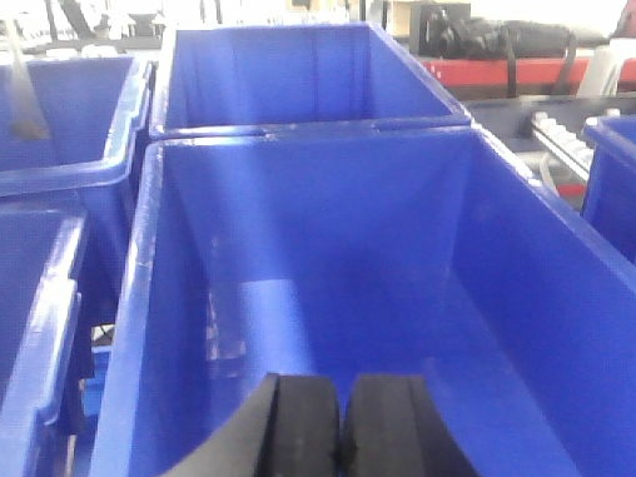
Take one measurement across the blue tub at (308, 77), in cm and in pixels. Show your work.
Physical span ≈ 35.0 cm
Edge pixels: (156, 84), (427, 73)
Apparent span = sqrt((427 - 156)^2 + (84 - 73)^2) = 271 px
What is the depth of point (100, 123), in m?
0.80
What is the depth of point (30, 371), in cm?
34.6
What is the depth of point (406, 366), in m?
0.60
